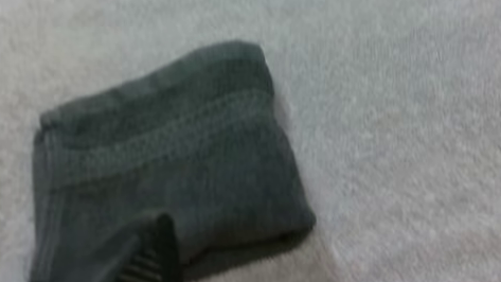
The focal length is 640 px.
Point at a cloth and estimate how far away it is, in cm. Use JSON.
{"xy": [188, 141], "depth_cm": 36.4}
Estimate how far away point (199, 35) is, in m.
0.449
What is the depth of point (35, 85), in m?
0.433
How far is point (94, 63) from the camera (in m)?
0.441
